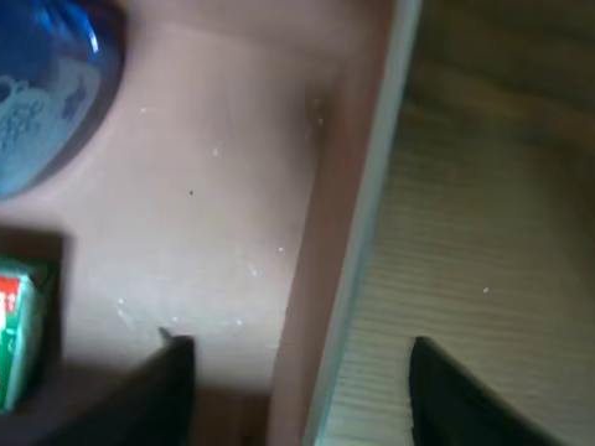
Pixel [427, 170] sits 7.1 inches from the camera.
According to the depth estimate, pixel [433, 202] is 7.2 inches from the camera.
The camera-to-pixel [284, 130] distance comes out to 6.8 inches.
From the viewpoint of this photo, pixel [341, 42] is 6.7 inches away.
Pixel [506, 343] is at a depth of 7.6 inches.
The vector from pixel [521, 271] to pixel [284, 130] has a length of 5.1 inches.
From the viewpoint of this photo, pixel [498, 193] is 7.3 inches away.
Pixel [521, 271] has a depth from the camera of 7.5 inches.
